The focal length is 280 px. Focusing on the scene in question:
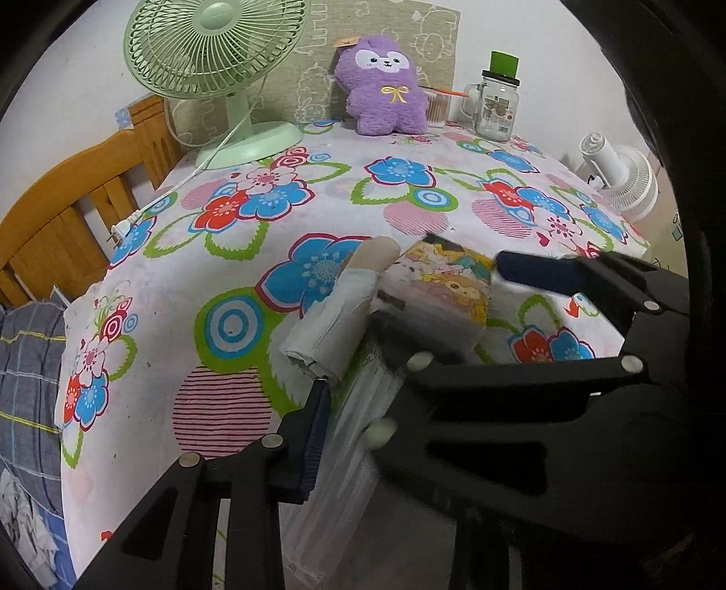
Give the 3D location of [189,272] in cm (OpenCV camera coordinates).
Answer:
(-13.3, -3.3, 17.9)

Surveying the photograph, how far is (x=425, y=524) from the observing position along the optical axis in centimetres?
9.3

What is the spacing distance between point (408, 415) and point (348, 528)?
2.88 inches

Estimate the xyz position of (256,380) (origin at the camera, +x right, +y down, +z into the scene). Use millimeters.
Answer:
(-56, 32, 133)

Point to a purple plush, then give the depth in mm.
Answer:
(385, 100), 330 mm

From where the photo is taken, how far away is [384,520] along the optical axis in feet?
0.311

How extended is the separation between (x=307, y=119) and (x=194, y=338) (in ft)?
1.616

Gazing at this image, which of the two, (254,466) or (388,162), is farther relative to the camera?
(388,162)

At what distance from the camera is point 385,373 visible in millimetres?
135

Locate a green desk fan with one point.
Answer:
[213,59]

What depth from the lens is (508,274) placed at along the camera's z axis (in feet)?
0.476

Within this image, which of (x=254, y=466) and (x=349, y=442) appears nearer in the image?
(x=254, y=466)

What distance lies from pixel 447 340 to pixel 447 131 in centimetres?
48.4

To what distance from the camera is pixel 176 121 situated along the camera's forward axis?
0.339 meters

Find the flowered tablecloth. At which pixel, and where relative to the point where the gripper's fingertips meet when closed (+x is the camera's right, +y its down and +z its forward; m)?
[317,190], offset (-0.046, -0.157, 0.118)

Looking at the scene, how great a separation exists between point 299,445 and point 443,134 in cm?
50.4

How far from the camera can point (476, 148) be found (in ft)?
1.190

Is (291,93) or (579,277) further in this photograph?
(291,93)

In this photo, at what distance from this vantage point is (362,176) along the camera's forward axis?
10.63 inches

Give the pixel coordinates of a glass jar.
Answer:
[497, 109]

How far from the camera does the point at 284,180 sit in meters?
0.266

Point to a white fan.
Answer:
(621, 177)

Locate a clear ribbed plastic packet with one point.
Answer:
(354, 433)
